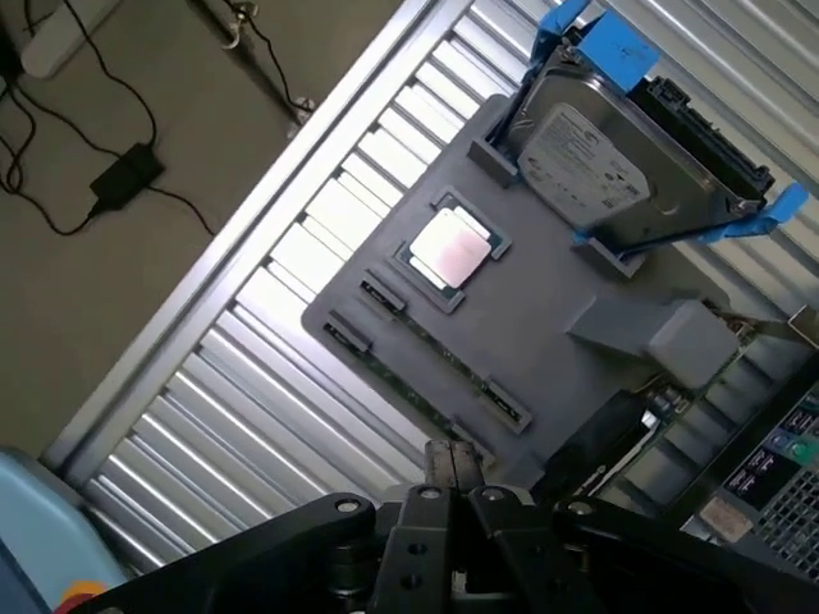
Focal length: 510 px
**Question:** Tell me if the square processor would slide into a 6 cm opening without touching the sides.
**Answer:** yep

